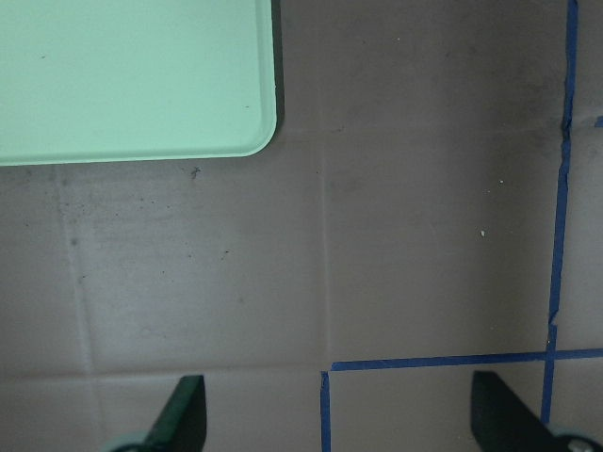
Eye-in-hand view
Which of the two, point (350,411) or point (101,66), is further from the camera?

point (350,411)

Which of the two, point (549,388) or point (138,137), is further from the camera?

point (549,388)

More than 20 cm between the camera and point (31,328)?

Yes

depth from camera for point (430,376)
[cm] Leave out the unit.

46.8

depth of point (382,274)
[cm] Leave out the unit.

44.2

